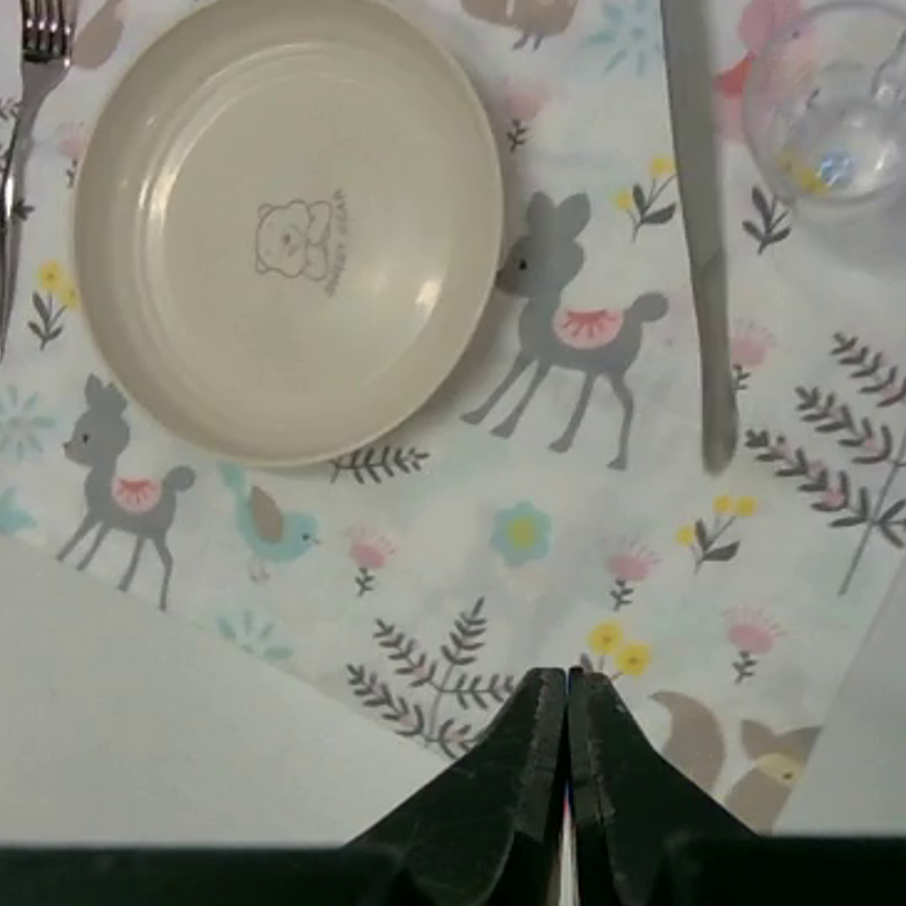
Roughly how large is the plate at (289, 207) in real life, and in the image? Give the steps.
Physical size ≈ 20.1 cm
Edges: (181, 436), (395, 7)
Size in pixels = √((395 − 181)² + (436 − 7)²) = 479 px
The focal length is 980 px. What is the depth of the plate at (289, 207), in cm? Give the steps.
Depth = focal length × physical size / size in pixels = 980 × 20.1 / 479 = 41.1 cm
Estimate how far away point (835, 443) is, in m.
0.38
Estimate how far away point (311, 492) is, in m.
0.43
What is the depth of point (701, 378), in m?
0.39
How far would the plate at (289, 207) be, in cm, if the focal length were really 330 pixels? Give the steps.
Depth = focal length × physical size / size in pixels = 330 × 20.1 / 479 = 13.8 cm
